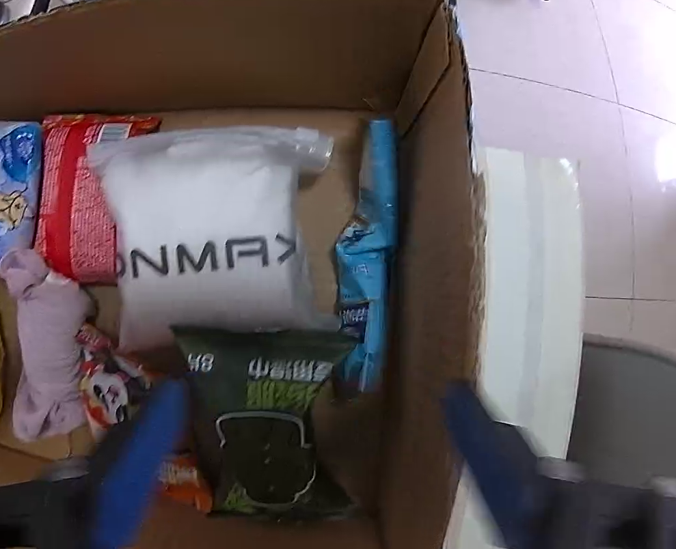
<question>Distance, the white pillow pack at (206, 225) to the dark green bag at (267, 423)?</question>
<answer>~9 cm</answer>
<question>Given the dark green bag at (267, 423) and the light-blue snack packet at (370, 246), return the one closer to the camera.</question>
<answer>the dark green bag</answer>
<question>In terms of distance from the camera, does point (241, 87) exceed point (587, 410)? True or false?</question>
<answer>false</answer>
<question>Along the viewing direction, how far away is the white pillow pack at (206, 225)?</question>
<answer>~17 cm</answer>
